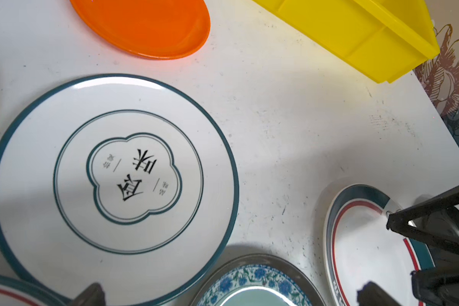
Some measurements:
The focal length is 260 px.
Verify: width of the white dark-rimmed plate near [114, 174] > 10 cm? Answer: yes
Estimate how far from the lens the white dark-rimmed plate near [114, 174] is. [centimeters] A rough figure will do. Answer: 21 cm
